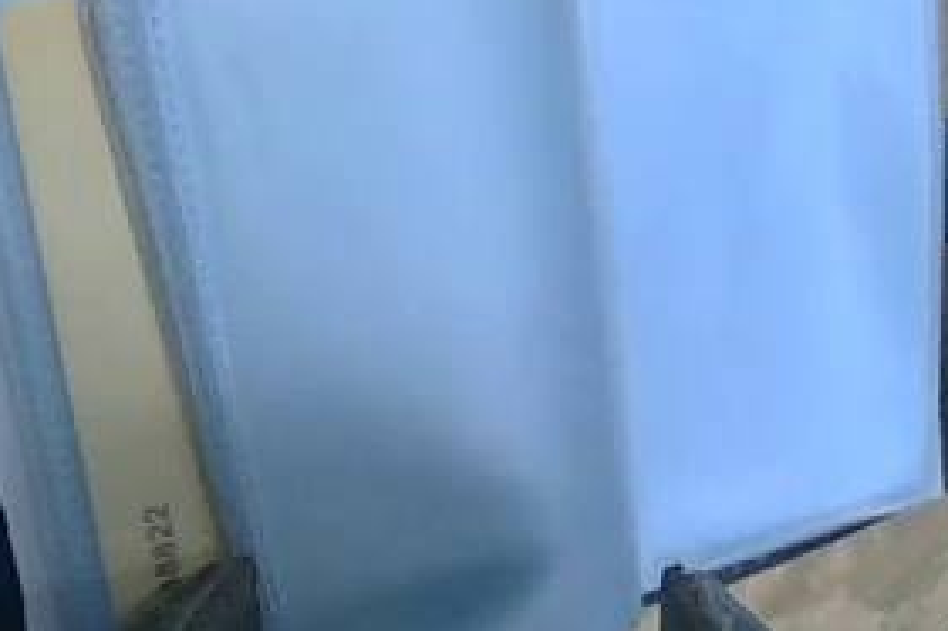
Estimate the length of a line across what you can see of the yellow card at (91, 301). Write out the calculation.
Physical size ~ 1.0 cm
Edge pixels: (56, 310), (152, 288)
Size in pixels = sqrt((152 - 56)**2 + (310 - 288)**2) = 98 px
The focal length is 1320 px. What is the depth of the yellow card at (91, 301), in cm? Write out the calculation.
Depth = focal length * physical size / size in pixels = 1320 * 1.0 / 98 = 13.5 cm
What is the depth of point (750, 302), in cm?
18.3
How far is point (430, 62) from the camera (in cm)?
14.6
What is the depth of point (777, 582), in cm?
22.1
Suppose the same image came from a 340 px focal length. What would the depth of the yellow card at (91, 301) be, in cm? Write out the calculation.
Depth = focal length * physical size / size in pixels = 340 * 1.0 / 98 = 3.5 cm
